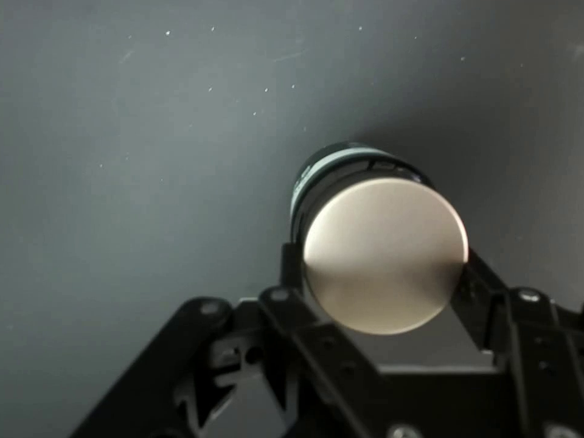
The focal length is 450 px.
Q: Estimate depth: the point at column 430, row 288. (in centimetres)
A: 15.0 centimetres
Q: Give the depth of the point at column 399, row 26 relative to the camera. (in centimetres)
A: 28.7 centimetres
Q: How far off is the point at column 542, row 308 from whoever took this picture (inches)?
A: 4.6 inches
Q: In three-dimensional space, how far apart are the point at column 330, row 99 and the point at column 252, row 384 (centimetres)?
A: 22.3 centimetres
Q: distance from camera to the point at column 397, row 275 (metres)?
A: 0.149 metres
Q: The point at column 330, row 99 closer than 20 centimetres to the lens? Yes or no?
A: No
